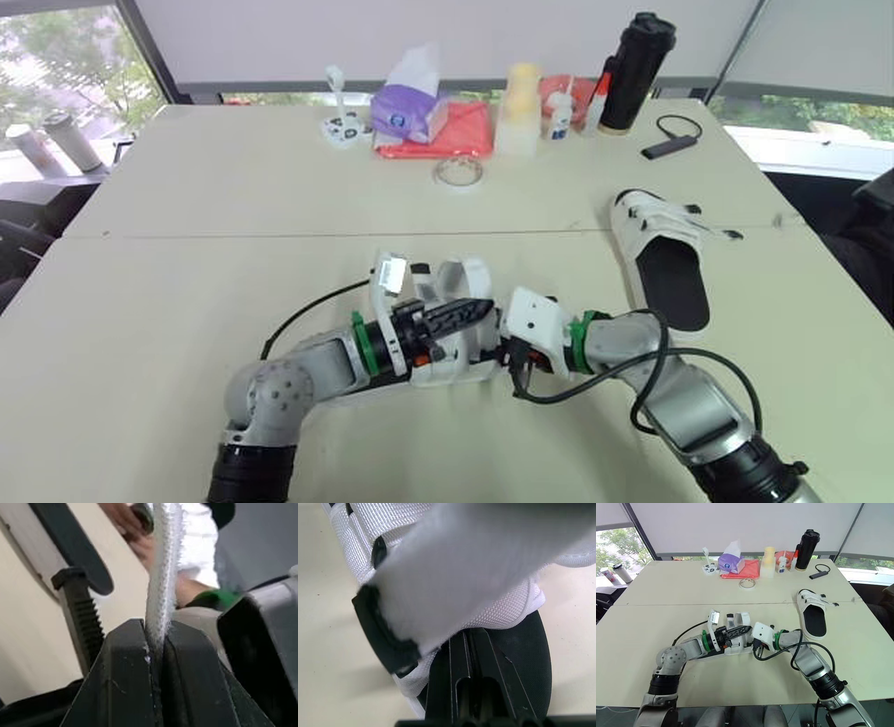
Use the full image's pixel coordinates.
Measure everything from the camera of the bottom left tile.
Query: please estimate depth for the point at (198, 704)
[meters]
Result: That's 0.066m.
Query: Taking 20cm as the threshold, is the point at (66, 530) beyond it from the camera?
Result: Yes
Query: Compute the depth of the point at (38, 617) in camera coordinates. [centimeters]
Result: 29.5cm or so.
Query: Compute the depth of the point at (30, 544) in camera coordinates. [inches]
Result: About 12.7in from the camera.
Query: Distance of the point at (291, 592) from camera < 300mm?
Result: Yes
